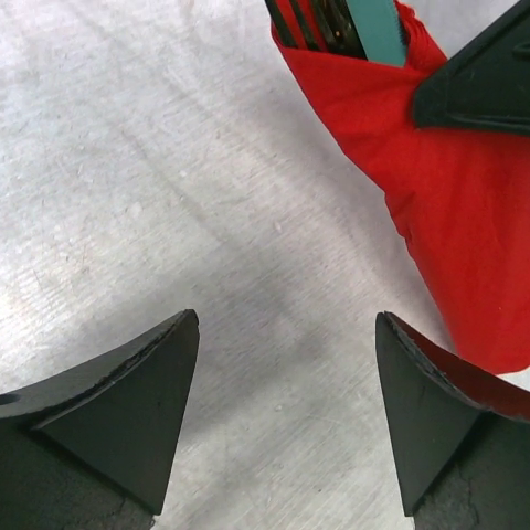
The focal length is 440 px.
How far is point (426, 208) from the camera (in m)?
0.17
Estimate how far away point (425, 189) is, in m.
0.17
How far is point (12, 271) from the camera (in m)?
0.17
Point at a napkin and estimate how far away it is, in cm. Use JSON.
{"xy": [504, 243], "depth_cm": 18.2}
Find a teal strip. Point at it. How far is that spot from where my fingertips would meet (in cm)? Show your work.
Where the fingertips would meet: pixel (287, 319), depth ~ 14.9 cm
Teal strip: pixel (379, 28), depth ~ 14.3 cm
Ahead = object depth - fingertip depth = 14.3 - 14.9 = -0.6 cm
Right of the fingertips ~ 3.1 cm
Down from the fingertips ~ -9.8 cm
Total distance = sqrt(ahead**2 + right**2 + down**2) = sqrt((-0.6)**2 + 3.1**2 + (-9.8)**2) = 10.3 cm
